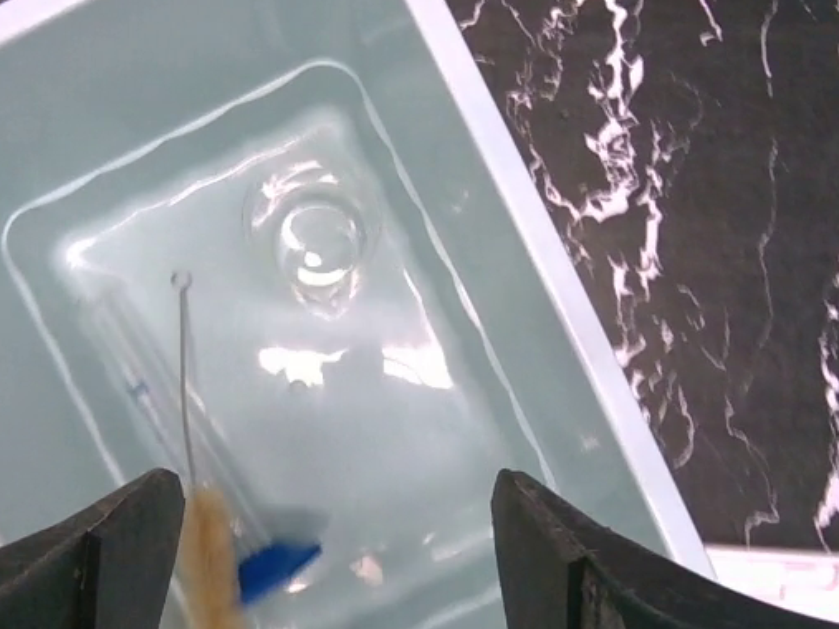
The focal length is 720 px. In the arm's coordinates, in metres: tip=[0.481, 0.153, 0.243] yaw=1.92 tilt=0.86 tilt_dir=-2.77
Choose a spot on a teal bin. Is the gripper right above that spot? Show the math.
Teal bin: pixel (244, 148)
Spot straight below the gripper: (359, 429)
Gap right in the image ≈ -0.056 m
Gap up in the image ≈ 0.141 m
Image right, in the arm's axes = (cos(yaw), sin(yaw)) = (cos(1.92), sin(1.92)) = (-0.342, 0.940)
Image up, in the arm's axes = (-sin(yaw), cos(yaw)) = (-0.940, -0.342)
Move = gap right * image right + gap up * image up = -0.056 * (-0.342, 0.940) + 0.141 * (-0.940, -0.342) = (-0.113, -0.101) m
Target = tip + move = (0.481, 0.153) + (-0.113, -0.101) = (0.368, 0.052) m
Distance to move = sqrt((-0.113)^2 + (-0.101)^2) = 0.152 m
Lined up (within 0.02 m)? 0.152 >= 0.02, so no
